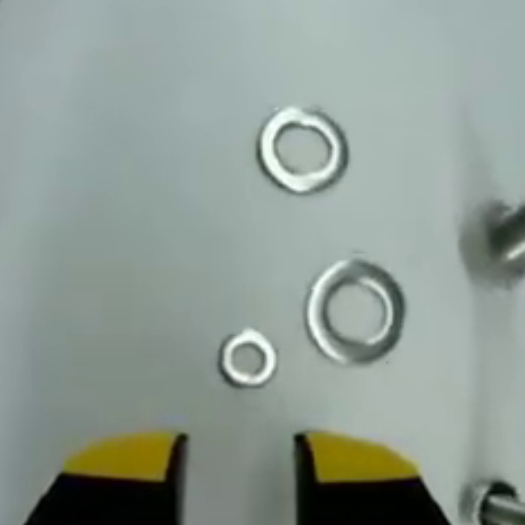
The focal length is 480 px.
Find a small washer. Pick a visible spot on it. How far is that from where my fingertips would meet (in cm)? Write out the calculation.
Where the fingertips would meet: at (236, 444), depth ≈ 12.5 cm
Small washer: at (312, 122), depth ≈ 18.3 cm
Forward = object depth - fingertip depth = 18.3 - 12.5 = 5.8 cm
Right of the fingertips ≈ 3.2 cm
Down from the fingertips ≈ -10.3 cm
Straight-line distance = √(forward² + right² + down²) = √(5.8² + 3.2² + (-10.3)²) = 12.2 cm
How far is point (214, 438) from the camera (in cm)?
14.4
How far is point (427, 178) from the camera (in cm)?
17.5
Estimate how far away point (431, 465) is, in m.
0.139
